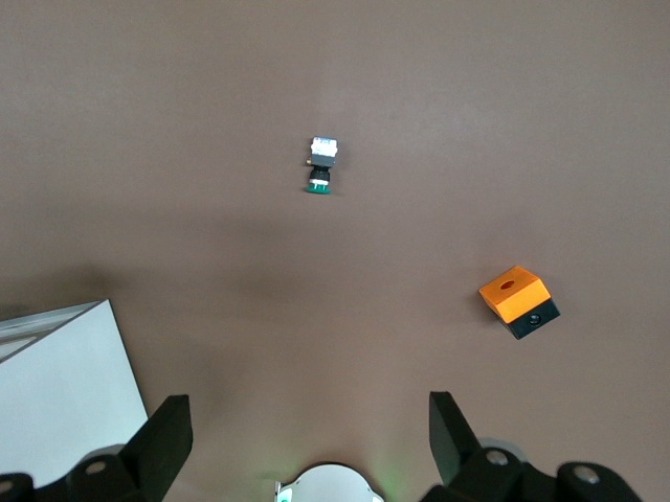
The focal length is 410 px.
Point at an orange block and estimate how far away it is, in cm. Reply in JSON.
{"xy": [517, 292], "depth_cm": 56.2}
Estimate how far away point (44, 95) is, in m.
0.578
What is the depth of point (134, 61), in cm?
56.6
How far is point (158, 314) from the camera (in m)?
0.653
